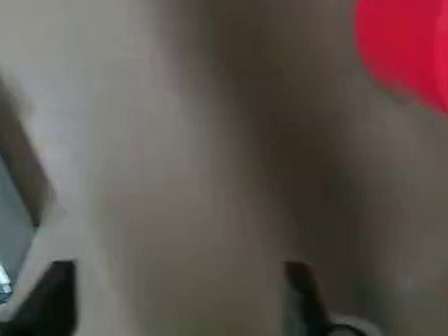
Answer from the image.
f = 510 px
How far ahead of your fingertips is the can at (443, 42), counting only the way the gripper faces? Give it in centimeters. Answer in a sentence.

Projected onto the approach axis, the distance from the fingertips to the can at (443, 42) comes to 23.7 cm.

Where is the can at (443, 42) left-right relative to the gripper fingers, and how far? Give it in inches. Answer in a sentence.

The sideways correction needed to align the end effector with the can at (443, 42) is 7.1 in right.

